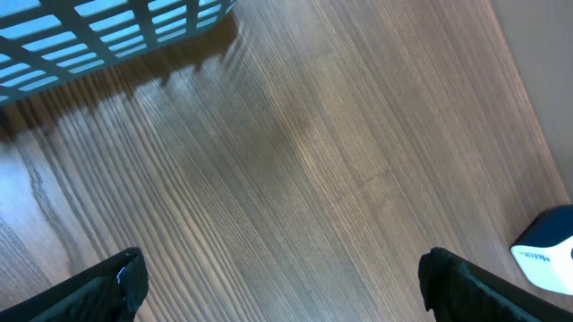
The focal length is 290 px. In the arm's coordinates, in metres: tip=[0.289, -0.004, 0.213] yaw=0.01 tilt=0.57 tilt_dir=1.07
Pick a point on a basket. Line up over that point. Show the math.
Basket: at (66, 37)
Going straight down, the gripper lands at: (220, 199)
Error right in the picture ≈ -0.105 m
Error up in the picture ≈ 0.111 m
Picture right, in the arm's axes = (cos(yaw), sin(yaw)) = (cos(0.01), sin(0.01)) = (1.000, 0.010)
Picture up, in the arm's axes = (-sin(yaw), cos(yaw)) = (-0.010, 1.000)
Move = error right · picture right + error up · picture up = -0.105 · (1.000, 0.010) + 0.111 · (-0.010, 1.000) = (-0.106, 0.110) m
Goal = tip + move = (0.289, -0.004) + (-0.106, 0.110) = (0.183, 0.106) m
Distance to move = √((-0.106)² + 0.110²) = 0.153 m
Lined up before moving (within 0.02 m)? 0.153 ≥ 0.02, so no
